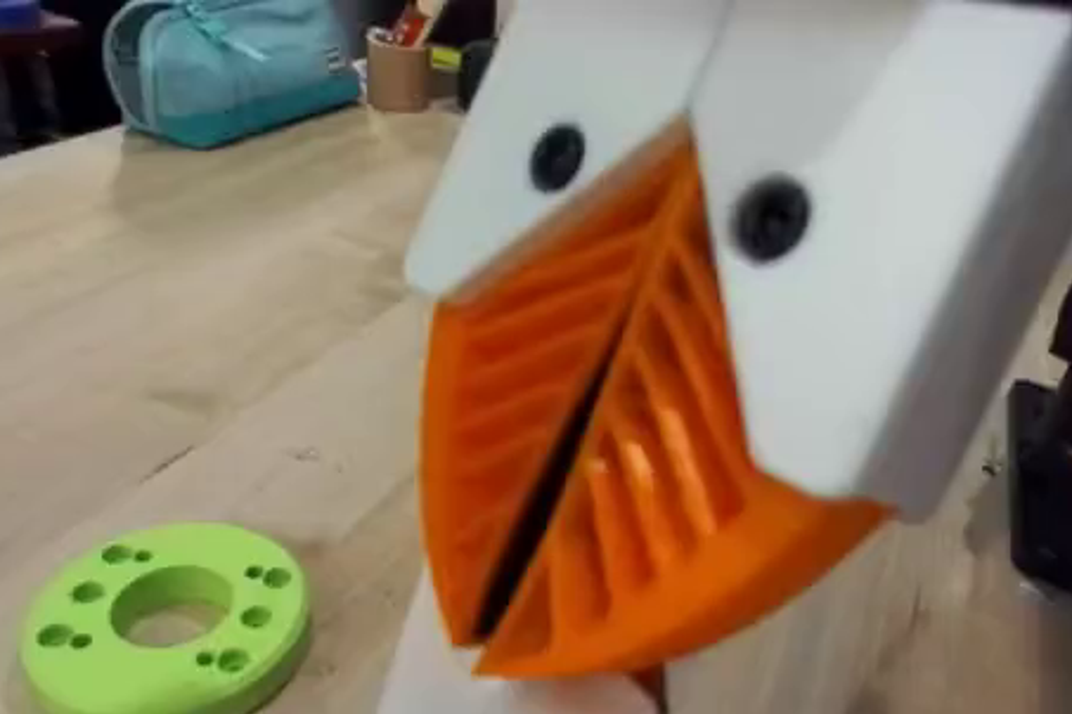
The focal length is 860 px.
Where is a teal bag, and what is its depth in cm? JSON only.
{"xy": [223, 60], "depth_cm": 66.4}
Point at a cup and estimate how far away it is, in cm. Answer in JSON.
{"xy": [396, 69], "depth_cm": 80.4}
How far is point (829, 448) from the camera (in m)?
0.103
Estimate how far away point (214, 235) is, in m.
0.568
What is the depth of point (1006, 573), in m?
0.429
